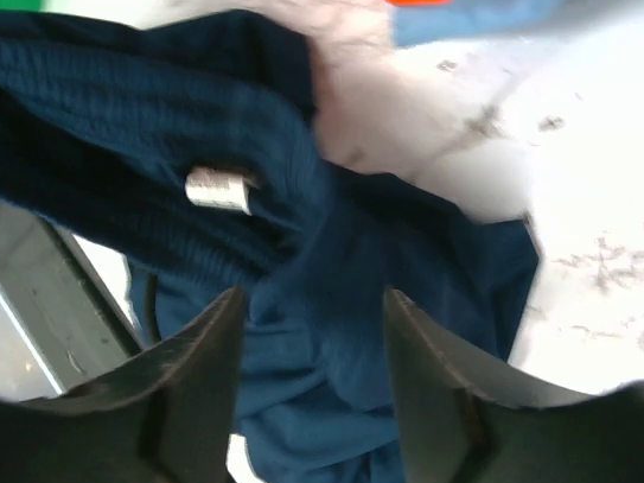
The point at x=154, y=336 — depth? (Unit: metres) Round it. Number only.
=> 0.33
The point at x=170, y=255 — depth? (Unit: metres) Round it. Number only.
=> 0.25
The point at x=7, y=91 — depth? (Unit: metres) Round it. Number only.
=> 0.20
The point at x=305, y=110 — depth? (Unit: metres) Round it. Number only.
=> 0.26
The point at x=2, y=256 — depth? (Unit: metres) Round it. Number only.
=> 0.45
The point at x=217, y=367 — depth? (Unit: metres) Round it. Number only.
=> 0.10
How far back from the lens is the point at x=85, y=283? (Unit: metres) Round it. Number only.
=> 0.41
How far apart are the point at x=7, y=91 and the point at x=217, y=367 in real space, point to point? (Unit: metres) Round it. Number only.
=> 0.17
